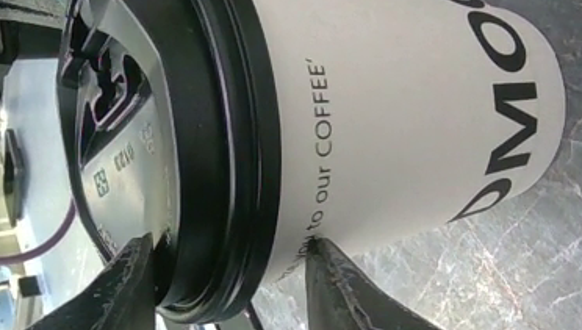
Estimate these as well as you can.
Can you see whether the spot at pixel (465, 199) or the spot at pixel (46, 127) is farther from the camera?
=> the spot at pixel (46, 127)
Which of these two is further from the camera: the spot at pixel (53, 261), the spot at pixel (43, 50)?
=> the spot at pixel (53, 261)
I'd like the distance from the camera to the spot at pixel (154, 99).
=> 0.130 metres
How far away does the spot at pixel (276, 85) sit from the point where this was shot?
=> 0.131 metres
